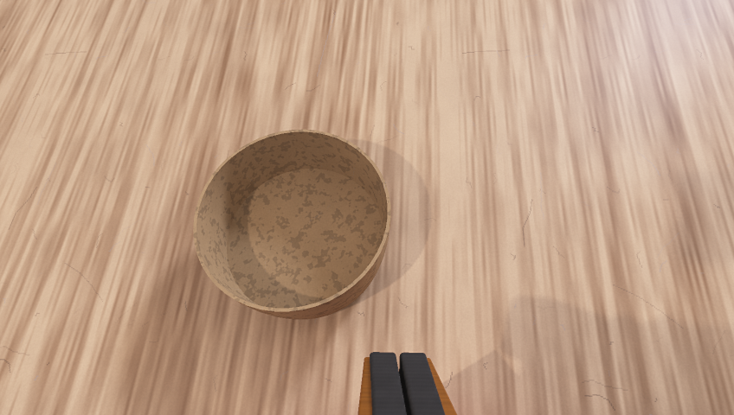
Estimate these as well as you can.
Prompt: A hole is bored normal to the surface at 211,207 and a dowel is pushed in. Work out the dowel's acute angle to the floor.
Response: 4°

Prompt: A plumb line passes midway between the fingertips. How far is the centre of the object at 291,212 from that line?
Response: 3.4 inches

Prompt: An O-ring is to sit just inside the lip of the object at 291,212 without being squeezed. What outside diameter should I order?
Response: 3.3 inches

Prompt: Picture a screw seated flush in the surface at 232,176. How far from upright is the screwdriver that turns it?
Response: 86°

